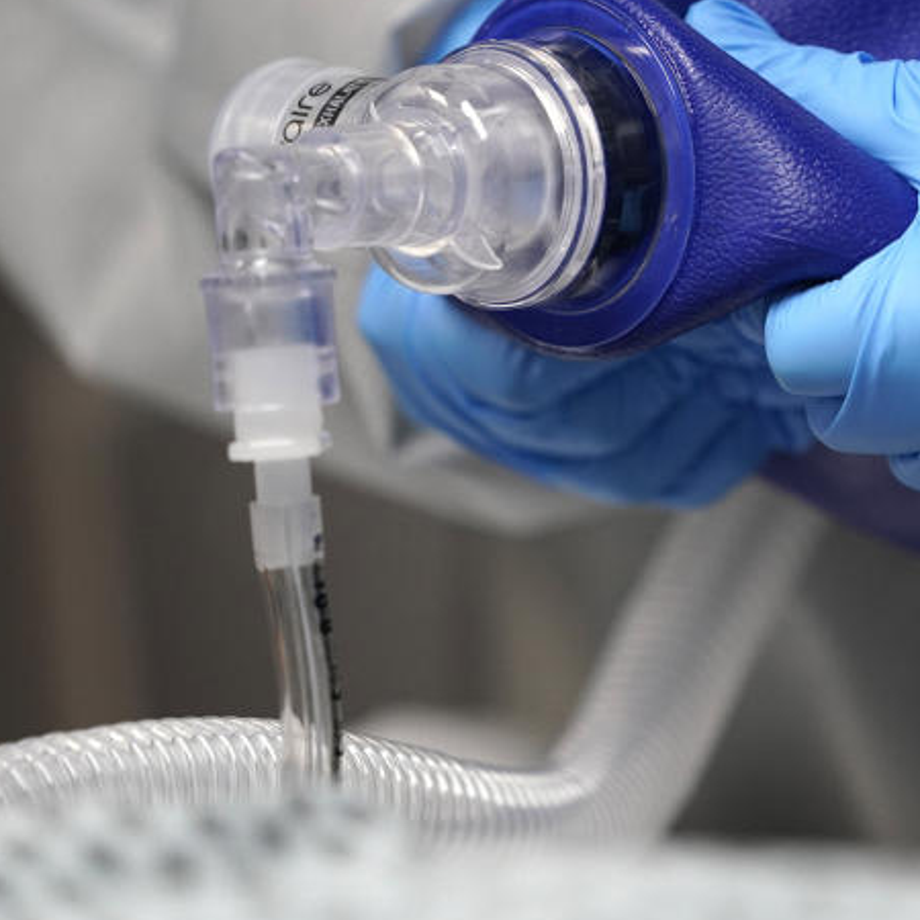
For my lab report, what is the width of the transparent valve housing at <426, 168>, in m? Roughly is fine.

about 0.04 metres

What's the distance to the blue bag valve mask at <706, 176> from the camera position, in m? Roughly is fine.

about 0.55 metres

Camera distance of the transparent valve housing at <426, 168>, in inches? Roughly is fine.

about 21 inches

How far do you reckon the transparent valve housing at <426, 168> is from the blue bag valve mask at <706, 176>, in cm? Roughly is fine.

about 6 centimetres

